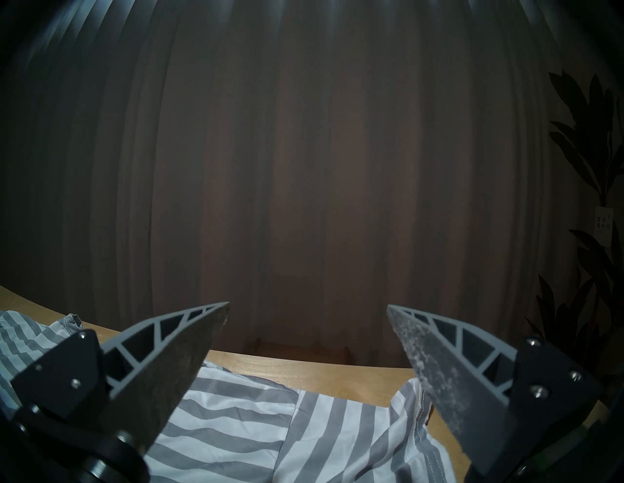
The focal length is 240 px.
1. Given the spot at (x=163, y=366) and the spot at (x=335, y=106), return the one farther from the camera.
the spot at (x=335, y=106)
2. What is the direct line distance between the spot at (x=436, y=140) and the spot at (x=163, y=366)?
~96.9 cm
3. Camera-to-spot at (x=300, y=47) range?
~82.2 cm
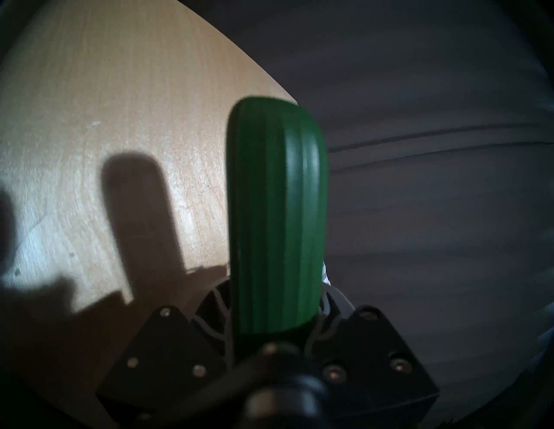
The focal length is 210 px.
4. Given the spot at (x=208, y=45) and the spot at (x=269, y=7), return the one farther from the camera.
the spot at (x=269, y=7)
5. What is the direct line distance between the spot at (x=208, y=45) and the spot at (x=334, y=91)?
~85.2 cm
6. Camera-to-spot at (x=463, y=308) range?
~80.9 cm
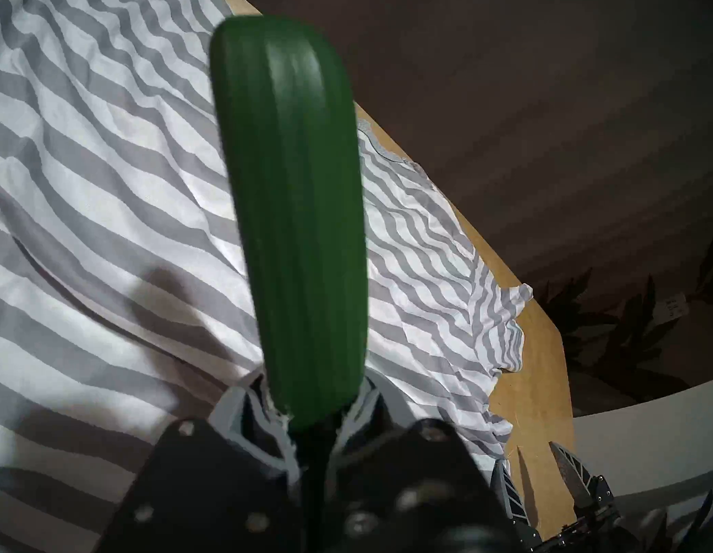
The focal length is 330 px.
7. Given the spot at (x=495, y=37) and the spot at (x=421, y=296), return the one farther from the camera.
the spot at (x=495, y=37)
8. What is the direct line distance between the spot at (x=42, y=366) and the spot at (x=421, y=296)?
~30.0 cm
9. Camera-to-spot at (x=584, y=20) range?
~69.0 cm
